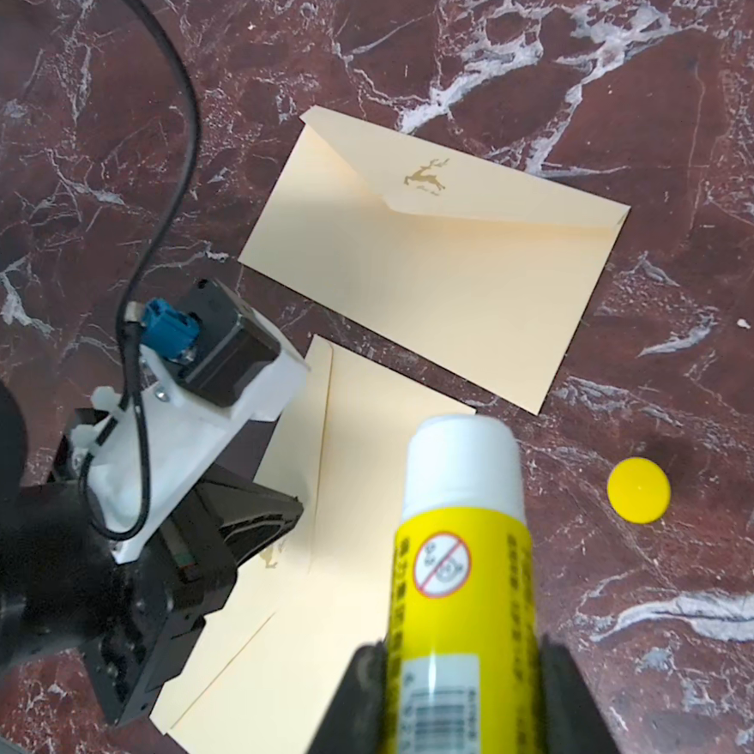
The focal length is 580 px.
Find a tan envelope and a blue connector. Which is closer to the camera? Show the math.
Tan envelope: pixel (445, 247), depth: about 32.8 cm
Blue connector: pixel (171, 328), depth: about 19.0 cm
Comparison: 19.0 < 32.8
Closer: blue connector
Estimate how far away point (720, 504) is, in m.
0.253
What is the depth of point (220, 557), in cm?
22.0
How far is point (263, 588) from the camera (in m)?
0.320
